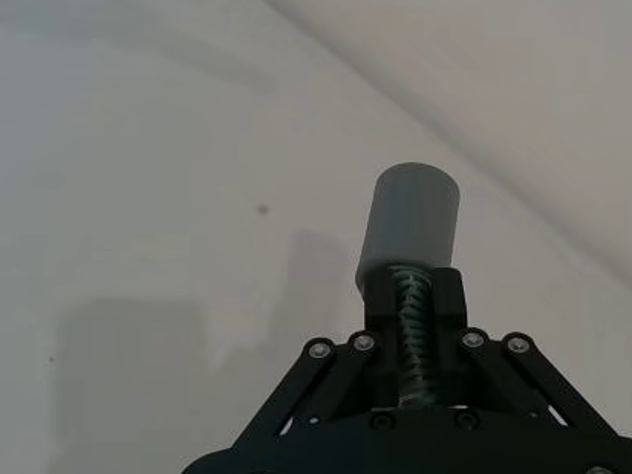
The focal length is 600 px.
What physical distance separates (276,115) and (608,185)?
0.706ft

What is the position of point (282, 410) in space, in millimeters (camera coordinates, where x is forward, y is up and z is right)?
(135, -38, -7)

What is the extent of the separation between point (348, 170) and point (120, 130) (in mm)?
117

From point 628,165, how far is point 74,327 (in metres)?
0.316

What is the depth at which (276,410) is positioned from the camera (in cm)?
13.5

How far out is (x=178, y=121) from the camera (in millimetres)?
308

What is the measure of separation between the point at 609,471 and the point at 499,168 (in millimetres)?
320

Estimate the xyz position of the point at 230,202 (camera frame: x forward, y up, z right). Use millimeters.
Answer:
(288, 16, -39)

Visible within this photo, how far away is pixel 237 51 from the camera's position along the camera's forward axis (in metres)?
0.366

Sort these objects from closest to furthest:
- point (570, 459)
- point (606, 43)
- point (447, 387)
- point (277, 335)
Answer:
point (570, 459), point (447, 387), point (277, 335), point (606, 43)

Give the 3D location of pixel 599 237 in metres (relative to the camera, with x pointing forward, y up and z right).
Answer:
(0.387, -0.001, 0.191)

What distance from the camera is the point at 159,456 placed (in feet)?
0.697

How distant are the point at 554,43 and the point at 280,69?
17.0 cm

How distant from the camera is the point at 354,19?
0.439 metres

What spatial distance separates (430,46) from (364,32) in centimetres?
5.6

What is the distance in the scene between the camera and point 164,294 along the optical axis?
0.248 meters

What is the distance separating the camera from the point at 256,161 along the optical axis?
1.021 feet

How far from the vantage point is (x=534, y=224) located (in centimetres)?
37.2

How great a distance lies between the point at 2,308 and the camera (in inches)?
8.82

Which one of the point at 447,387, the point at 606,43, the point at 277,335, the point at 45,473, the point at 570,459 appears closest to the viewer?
the point at 570,459

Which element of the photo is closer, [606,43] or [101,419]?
[101,419]

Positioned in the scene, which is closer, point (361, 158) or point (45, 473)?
point (45, 473)

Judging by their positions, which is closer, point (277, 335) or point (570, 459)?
point (570, 459)
